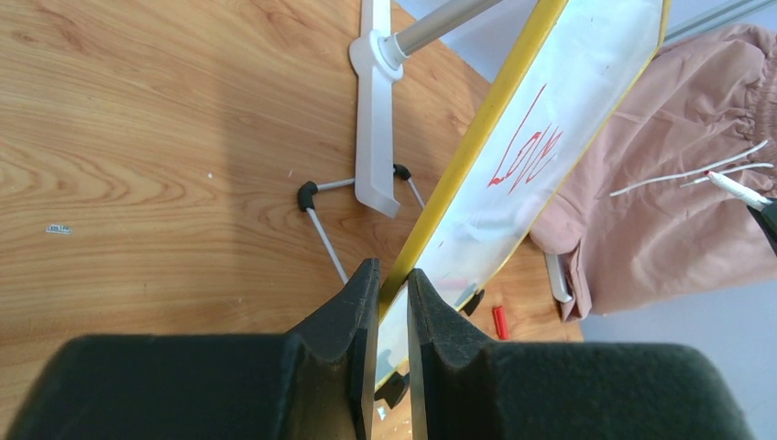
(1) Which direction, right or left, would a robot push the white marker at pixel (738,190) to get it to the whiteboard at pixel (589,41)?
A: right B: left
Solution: B: left
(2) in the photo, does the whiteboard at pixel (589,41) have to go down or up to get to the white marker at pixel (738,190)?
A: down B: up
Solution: A: down
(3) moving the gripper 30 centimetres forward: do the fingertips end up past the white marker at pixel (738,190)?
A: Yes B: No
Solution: A: Yes
